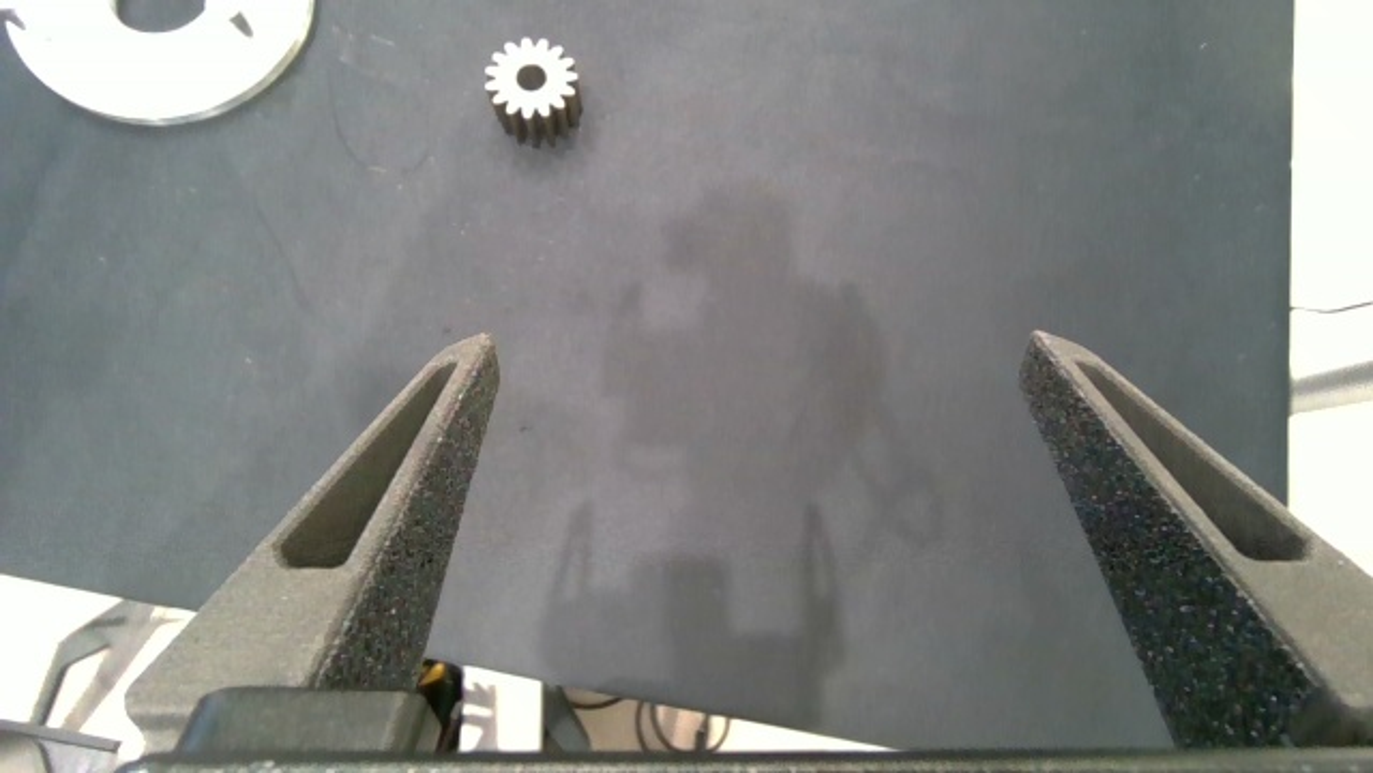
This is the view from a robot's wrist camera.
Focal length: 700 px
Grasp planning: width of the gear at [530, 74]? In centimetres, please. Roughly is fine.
4 centimetres wide.
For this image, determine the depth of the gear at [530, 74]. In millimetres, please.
The gear at [530, 74] sits about 329 millimetres away.
